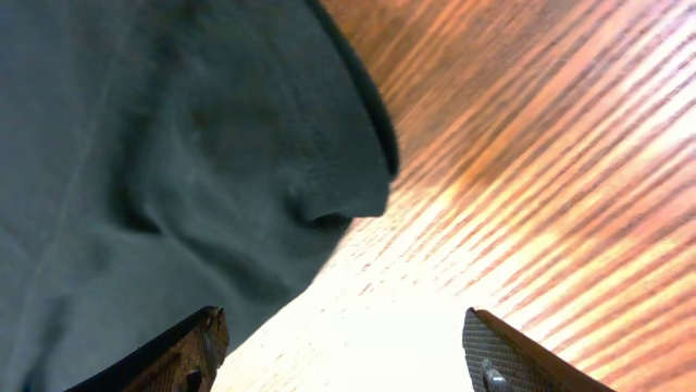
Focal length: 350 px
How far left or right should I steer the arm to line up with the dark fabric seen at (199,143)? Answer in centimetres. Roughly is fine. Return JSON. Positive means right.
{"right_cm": -5}
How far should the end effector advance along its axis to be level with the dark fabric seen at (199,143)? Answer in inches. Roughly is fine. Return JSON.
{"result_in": 2}
